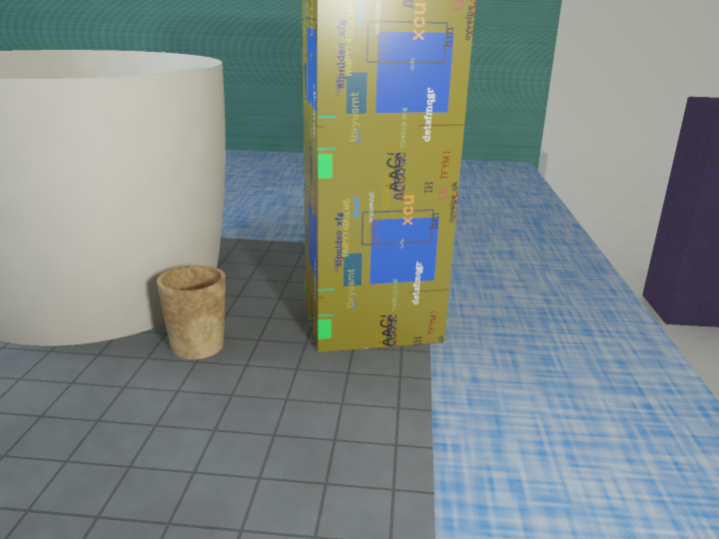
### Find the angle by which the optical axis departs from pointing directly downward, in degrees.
67°

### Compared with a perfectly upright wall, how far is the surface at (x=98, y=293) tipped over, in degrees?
10°

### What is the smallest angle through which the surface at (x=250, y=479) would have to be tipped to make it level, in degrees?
0°

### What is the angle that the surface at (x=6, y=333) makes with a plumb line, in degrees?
13°

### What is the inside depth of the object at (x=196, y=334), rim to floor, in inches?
2.0 inches

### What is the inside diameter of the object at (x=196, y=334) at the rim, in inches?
1.6 inches

